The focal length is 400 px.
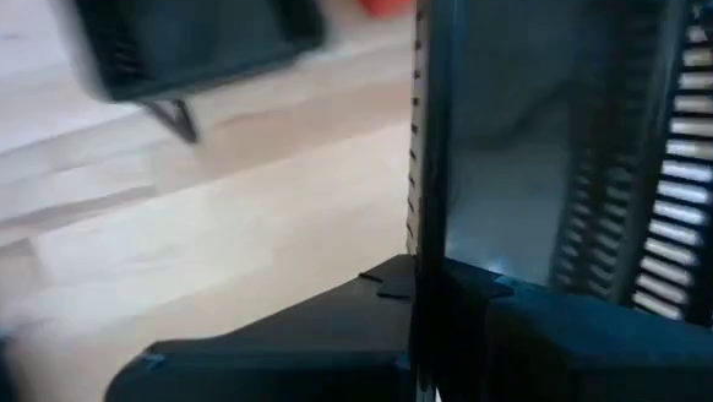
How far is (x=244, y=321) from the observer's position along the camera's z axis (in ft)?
1.236

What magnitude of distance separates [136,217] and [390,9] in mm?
329

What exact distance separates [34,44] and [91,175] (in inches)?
4.87

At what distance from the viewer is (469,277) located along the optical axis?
8.1 centimetres

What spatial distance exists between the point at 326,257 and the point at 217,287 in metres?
0.105

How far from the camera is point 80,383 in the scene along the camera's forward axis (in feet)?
1.121

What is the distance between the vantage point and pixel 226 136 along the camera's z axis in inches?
15.32

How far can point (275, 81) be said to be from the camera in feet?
1.323

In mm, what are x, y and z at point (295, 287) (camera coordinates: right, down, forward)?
(-59, 84, 389)

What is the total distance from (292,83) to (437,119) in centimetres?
34.8

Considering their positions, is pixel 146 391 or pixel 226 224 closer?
pixel 146 391

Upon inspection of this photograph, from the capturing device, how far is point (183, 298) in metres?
0.366

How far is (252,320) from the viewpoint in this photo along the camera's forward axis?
14.88 inches

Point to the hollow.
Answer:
(506, 166)

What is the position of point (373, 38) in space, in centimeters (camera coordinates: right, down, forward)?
(1.8, -17.4, 42.6)

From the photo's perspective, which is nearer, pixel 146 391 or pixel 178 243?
pixel 146 391

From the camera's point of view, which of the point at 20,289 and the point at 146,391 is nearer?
the point at 146,391

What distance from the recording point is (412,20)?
0.436 metres
